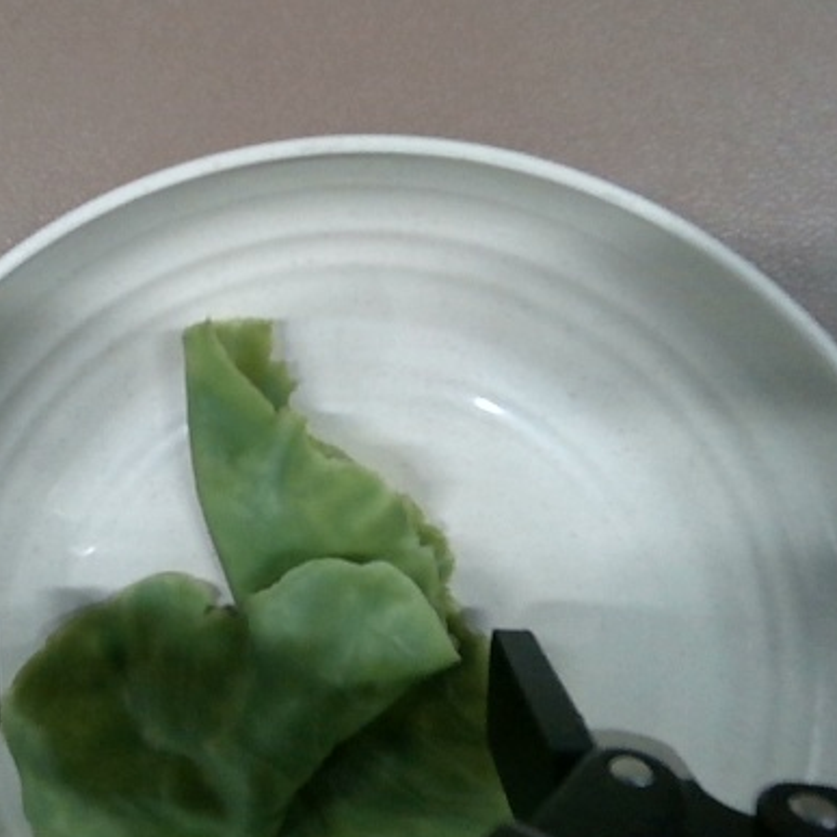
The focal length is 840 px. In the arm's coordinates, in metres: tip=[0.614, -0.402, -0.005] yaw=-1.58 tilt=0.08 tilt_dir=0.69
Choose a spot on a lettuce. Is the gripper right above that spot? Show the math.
Lettuce: pixel (271, 691)
Where the gripper would land: (244, 668)
Offset right in the image ≈ 0.007 m
Offset up in the image ≈ 0.005 m, ignoring height (the point only appears below the landing spot because of the viewpoint)
Image right, in the arm's axes = (cos(yaw), sin(yaw)) = (cos(-1.58), sin(-1.58)) = (-0.009, -1.000)
Image up, in the arm's axes = (-sin(yaw), cos(yaw)) = (1.000, -0.009)
Move = offset right × image right + offset up × image up = 0.007 × (-0.009, -1.000) + 0.005 × (1.000, -0.009) = (0.005, -0.007) m
New position = tip + move = (0.614, -0.402) + (0.005, -0.007) = (0.619, -0.409) m
Distance to move = √(0.005² + (-0.007)²) = 0.009 m
Lined up (within 0.02 m)? 0.009 < 0.02, so yes
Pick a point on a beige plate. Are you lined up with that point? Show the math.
Beige plate: pixel (636, 321)
Where the gripper would land: (244, 668)
Offset right in the image ≈ 0.070 m
Offset up in the image ≈ 0.067 m
Image right, in the arm's axes = (cos(yaw), sin(yaw)) = (cos(-1.58), sin(-1.58)) = (-0.009, -1.000)
Image up, in the arm's axes = (-sin(yaw), cos(yaw)) = (1.000, -0.009)
Move = offset right × image right + offset up × image up = 0.070 × (-0.009, -1.000) + 0.067 × (1.000, -0.009) = (0.066, -0.071) m
New position = tip + move = (0.614, -0.402) + (0.066, -0.071) = (0.680, -0.473) m
Distance to move = √(0.066² + (-0.071)²) = 0.097 m
Lined up (within 0.02 m)? 0.097 ≥ 0.02, so no
